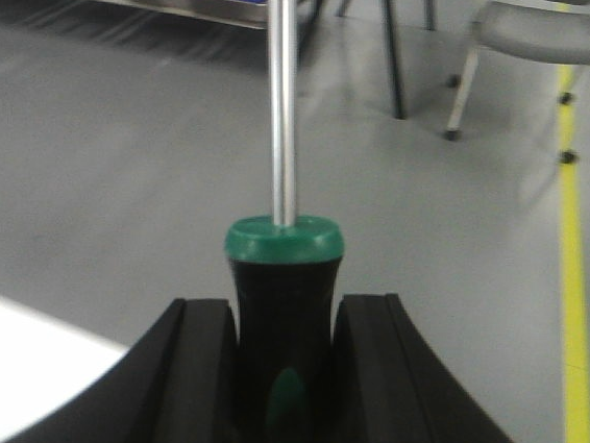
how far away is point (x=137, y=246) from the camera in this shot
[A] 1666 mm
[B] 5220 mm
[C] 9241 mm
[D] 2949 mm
A
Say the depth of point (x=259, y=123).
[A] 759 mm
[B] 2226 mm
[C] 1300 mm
B
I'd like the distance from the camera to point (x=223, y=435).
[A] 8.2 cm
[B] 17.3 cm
A
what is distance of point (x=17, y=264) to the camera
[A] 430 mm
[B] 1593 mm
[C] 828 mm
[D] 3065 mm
B
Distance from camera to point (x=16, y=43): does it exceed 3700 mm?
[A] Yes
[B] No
B
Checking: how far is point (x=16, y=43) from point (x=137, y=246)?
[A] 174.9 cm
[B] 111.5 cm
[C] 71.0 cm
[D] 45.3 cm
A
